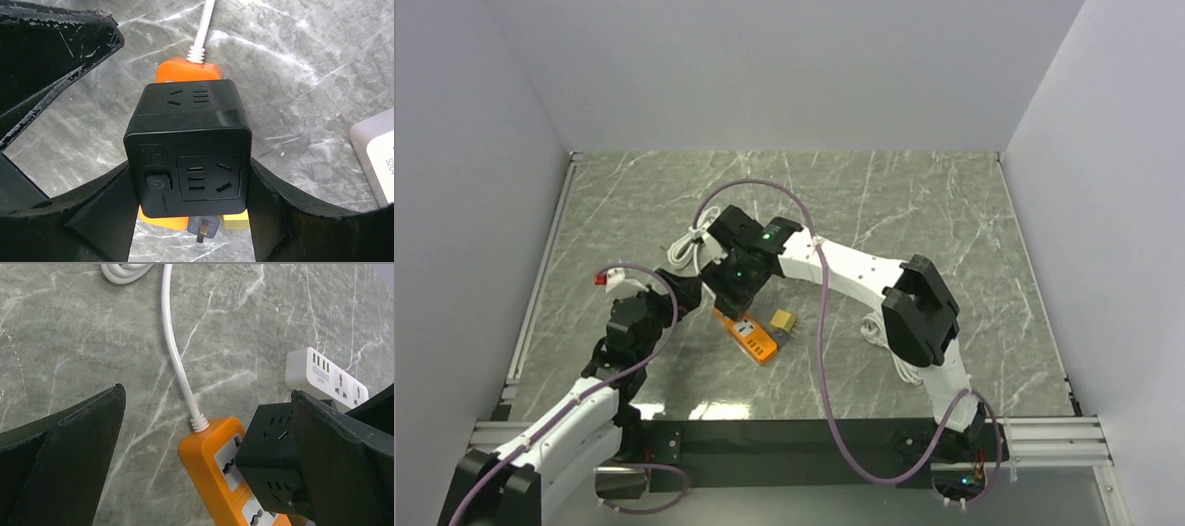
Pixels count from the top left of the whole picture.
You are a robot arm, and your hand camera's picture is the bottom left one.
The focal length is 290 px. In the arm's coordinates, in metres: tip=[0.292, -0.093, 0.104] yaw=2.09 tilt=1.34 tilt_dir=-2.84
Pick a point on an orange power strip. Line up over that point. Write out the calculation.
Orange power strip: pixel (217, 456)
Spot straight below the gripper: (127, 416)
Offset right in the image ≈ 0.064 m
Offset up in the image ≈ -0.026 m
Image right, in the arm's axes = (cos(yaw), sin(yaw)) = (cos(2.09), sin(2.09)) = (-0.496, 0.868)
Image up, in the arm's axes = (-sin(yaw), cos(yaw)) = (-0.868, -0.496)
Move = offset right × image right + offset up × image up = 0.064 × (-0.496, 0.868) + (-0.026) × (-0.868, -0.496) = (-0.009, 0.068) m
Goal = tip + move = (0.292, -0.093) + (-0.009, 0.068) = (0.283, -0.025) m
Distance to move = √((-0.009)² + 0.068²) = 0.069 m
Lined up before moving (within 0.02 m)? 0.069 ≥ 0.02, so no
